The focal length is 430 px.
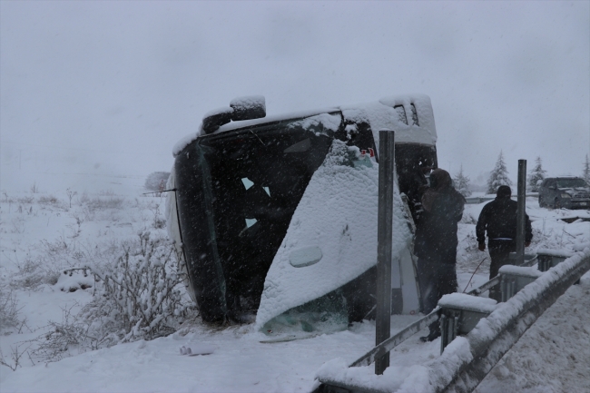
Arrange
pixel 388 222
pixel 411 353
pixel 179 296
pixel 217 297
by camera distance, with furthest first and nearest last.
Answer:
pixel 179 296, pixel 217 297, pixel 411 353, pixel 388 222

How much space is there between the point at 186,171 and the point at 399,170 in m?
2.34

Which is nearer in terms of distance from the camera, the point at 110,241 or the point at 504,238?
the point at 504,238

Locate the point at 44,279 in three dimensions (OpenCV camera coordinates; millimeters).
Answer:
(-4640, 1527, 7949)

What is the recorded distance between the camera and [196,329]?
4.79 metres

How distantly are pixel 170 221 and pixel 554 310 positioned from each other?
14.2 feet

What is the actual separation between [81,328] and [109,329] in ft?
1.09

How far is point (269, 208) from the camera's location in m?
4.89

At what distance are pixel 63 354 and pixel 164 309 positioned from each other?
3.85 ft

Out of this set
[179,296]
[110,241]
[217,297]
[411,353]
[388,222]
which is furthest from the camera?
[110,241]

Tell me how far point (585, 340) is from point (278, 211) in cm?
325

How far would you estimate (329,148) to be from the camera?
449cm

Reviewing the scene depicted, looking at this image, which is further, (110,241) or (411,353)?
(110,241)

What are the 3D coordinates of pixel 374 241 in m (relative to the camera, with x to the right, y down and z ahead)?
(0.76, 0.43, 4.12)

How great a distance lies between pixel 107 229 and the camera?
41.0 feet

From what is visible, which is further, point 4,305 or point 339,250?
point 4,305

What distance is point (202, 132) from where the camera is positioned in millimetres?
4527

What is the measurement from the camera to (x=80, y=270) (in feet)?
27.2

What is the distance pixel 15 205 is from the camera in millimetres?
15484

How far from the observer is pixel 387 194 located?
231cm

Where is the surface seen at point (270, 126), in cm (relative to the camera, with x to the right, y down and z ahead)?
(-26, -73, 452)

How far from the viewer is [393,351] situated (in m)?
3.70

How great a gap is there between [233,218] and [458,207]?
245 cm
